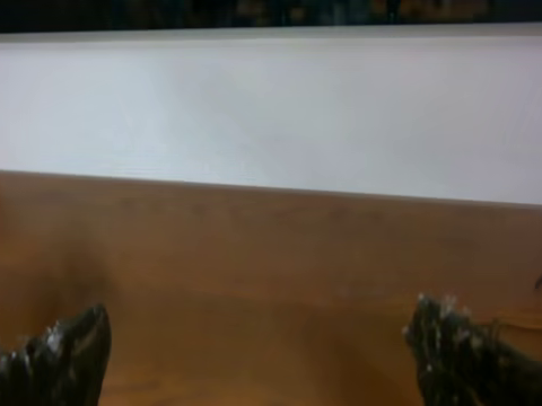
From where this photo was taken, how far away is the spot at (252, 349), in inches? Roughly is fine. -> 23 inches
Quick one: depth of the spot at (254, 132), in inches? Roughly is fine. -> 34 inches
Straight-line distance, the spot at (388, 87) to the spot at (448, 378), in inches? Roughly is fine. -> 30 inches
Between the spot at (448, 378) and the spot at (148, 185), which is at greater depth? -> The spot at (148, 185)
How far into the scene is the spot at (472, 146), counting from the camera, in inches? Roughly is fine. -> 32 inches
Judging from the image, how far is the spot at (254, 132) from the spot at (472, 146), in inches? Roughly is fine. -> 19 inches
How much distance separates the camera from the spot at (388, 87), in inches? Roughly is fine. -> 30 inches
